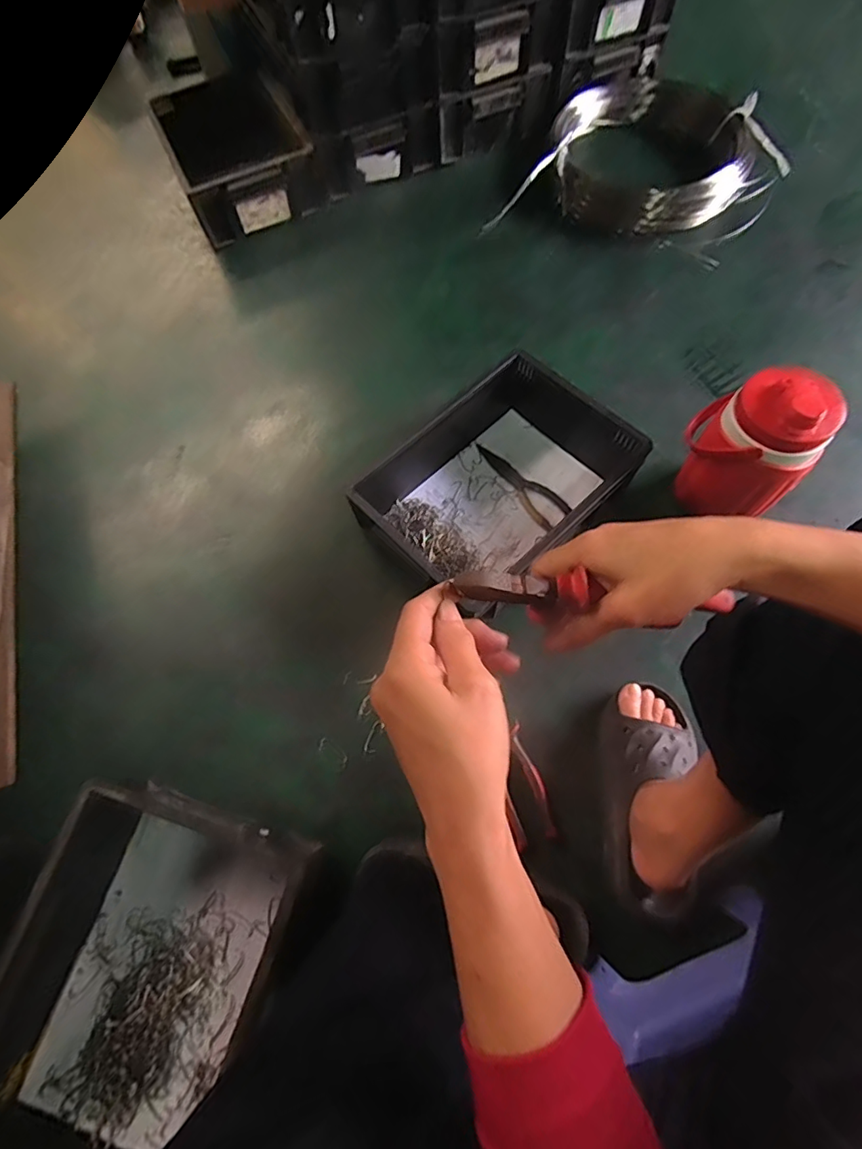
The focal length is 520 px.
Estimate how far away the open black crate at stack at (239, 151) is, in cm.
104.1
